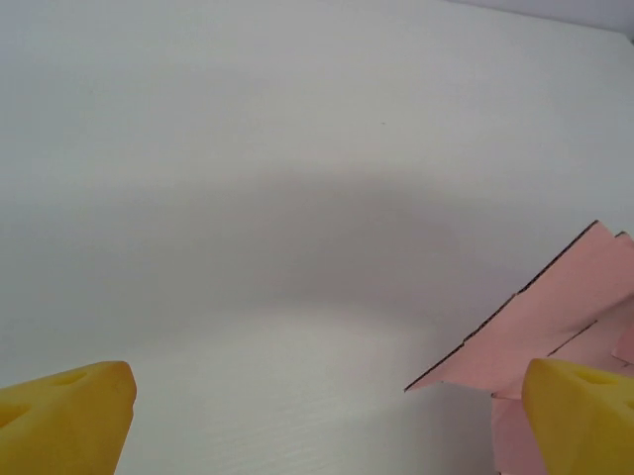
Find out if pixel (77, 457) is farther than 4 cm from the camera yes
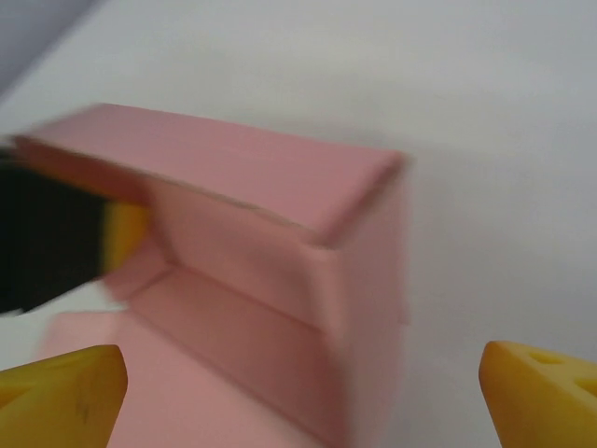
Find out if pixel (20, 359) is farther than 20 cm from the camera yes
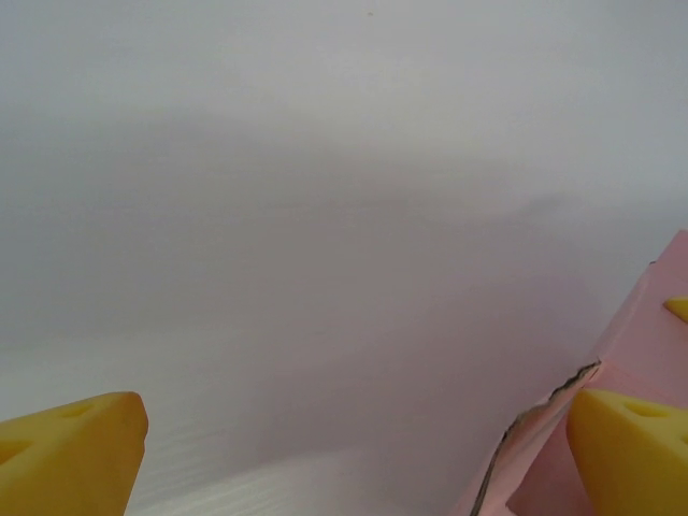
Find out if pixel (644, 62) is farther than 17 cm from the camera yes
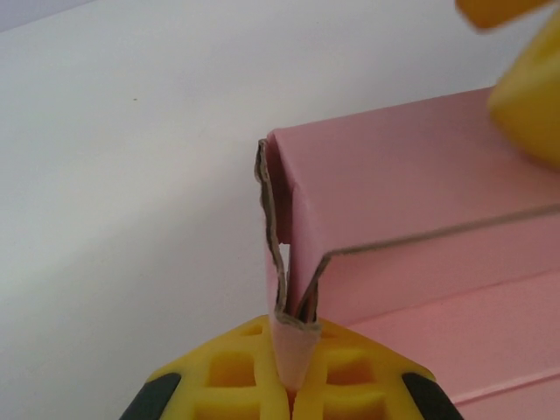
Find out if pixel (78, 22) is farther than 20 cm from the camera yes
